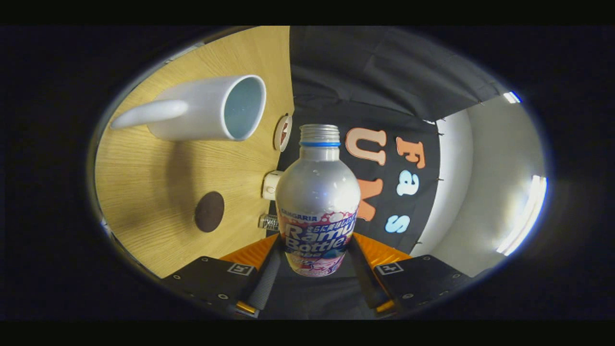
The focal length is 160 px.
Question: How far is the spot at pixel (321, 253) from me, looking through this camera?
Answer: Approximately 11.0 cm.

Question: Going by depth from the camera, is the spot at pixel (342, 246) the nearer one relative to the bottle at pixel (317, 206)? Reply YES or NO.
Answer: NO.

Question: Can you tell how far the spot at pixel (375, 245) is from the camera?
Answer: Approximately 10.6 cm.

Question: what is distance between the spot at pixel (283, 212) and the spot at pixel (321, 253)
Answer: Approximately 5.0 cm.

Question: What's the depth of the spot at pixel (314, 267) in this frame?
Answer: Approximately 11.6 cm.

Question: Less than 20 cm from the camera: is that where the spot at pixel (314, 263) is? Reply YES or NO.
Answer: YES.

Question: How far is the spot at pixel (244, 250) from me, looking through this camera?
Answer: Approximately 9.9 cm.

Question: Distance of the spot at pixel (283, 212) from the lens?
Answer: Approximately 10.6 cm.

